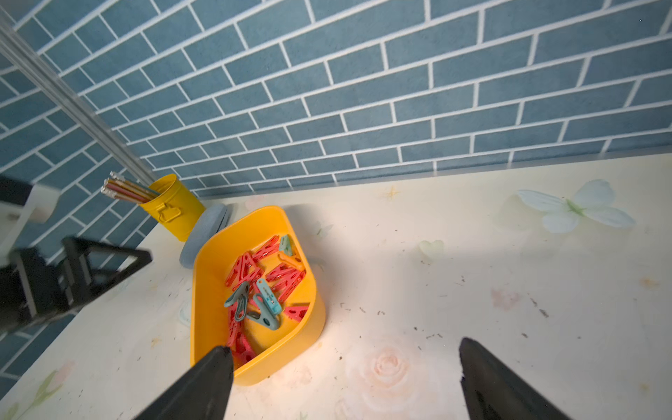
1. Find the depth of the red clothespin near (269,248).
[a] 1317mm
[b] 434mm
[c] 756mm
b
2. Which way is the red clothespin near (269,248) from the gripper, left or right?
[a] right
[b] left
b
